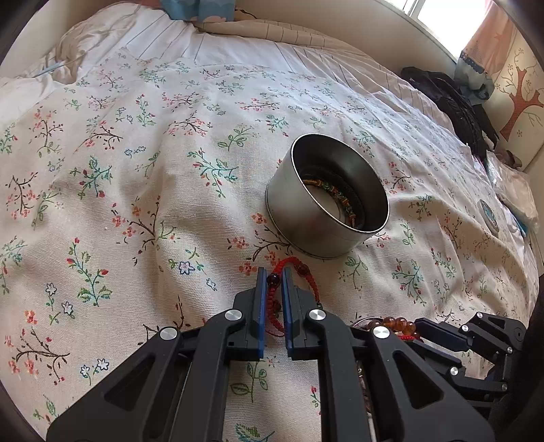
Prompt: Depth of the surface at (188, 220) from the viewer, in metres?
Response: About 0.133 metres.

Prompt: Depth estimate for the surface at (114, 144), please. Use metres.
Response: About 0.152 metres.

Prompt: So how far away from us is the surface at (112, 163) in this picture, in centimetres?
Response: About 14.9 centimetres.

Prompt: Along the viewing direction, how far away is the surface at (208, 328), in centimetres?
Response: About 7.0 centimetres.

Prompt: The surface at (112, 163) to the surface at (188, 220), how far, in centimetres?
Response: About 10.8 centimetres.

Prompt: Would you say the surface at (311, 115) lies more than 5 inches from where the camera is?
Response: Yes.

